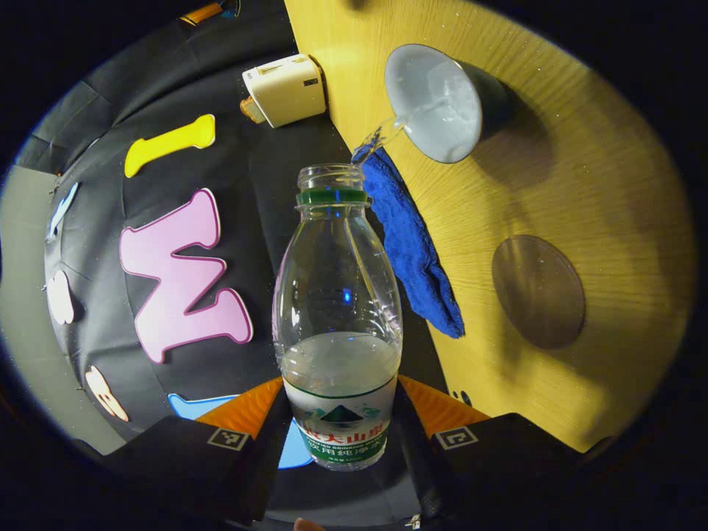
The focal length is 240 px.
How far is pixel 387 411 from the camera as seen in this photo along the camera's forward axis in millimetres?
100

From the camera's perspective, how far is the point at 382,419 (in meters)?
0.098

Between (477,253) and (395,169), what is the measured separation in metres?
0.160

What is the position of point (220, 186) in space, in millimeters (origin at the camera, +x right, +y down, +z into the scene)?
(-276, -190, 411)

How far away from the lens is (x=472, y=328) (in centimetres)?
24.5

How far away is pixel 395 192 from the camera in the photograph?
0.893 feet

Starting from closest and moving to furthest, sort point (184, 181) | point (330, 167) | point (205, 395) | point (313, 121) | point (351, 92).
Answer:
1. point (330, 167)
2. point (351, 92)
3. point (205, 395)
4. point (184, 181)
5. point (313, 121)

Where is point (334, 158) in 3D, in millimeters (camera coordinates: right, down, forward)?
(-38, -265, 467)

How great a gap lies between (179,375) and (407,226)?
547 millimetres

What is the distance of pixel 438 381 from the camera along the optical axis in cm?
45.2

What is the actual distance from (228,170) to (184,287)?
29.3 centimetres

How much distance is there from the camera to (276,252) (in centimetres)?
41.3

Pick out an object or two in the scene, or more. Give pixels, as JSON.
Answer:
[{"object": "round dark coaster", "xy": [538, 291]}, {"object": "teacup", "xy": [436, 103]}, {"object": "water bottle", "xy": [338, 310]}, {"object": "wooden desk", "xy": [571, 169]}]

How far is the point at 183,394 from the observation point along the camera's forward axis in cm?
34.2

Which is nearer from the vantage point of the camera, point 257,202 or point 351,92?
point 351,92

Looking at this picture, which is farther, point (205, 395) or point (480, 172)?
point (205, 395)

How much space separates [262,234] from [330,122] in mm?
367

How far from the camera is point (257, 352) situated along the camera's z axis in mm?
378
